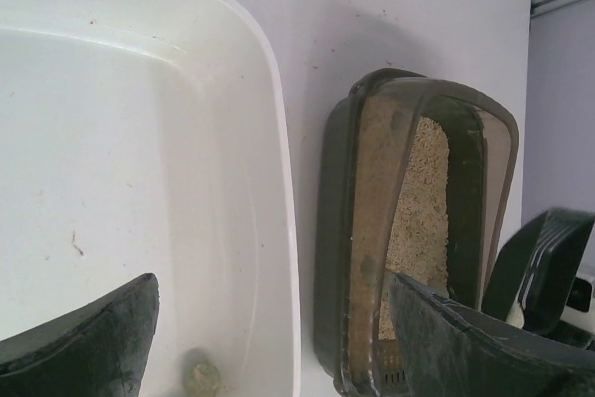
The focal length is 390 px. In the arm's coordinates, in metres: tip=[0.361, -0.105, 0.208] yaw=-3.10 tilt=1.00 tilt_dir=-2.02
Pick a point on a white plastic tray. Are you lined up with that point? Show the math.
White plastic tray: at (122, 149)
Going straight down, the gripper lands at: (130, 251)
Gap right in the image ≈ -0.005 m
Gap up in the image ≈ 0.078 m
Image right, in the arm's axes = (cos(yaw), sin(yaw)) = (cos(-3.10), sin(-3.10)) = (-0.999, -0.042)
Image up, in the arm's axes = (-sin(yaw), cos(yaw)) = (0.042, -0.999)
Move = gap right × image right + gap up × image up = -0.005 × (-0.999, -0.042) + 0.078 × (0.042, -0.999) = (0.008, -0.078) m
Goal = tip + move = (0.361, -0.105) + (0.008, -0.078) = (0.369, -0.183) m
Distance to move = √(0.008² + (-0.078)²) = 0.078 m
Lined up (within 0.02 m)? 0.078 ≥ 0.02, so no
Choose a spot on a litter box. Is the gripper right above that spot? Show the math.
Litter box: at (365, 366)
Going straight down, the gripper lands at: (130, 251)
Gap right in the image ≈ 0.193 m
Gap up in the image ≈ -0.116 m
Image right, in the arm's axes = (cos(yaw), sin(yaw)) = (cos(-3.10), sin(-3.10)) = (-0.999, -0.042)
Image up, in the arm's axes = (-sin(yaw), cos(yaw)) = (0.042, -0.999)
Move = gap right × image right + gap up × image up = 0.193 × (-0.999, -0.042) + (-0.116) × (0.042, -0.999) = (-0.198, 0.108) m
Goal = tip + move = (0.361, -0.105) + (-0.198, 0.108) = (0.163, 0.003) m
Distance to move = √((-0.198)² + 0.108²) = 0.226 m
Lined up (within 0.02 m)? 0.226 ≥ 0.02, so no
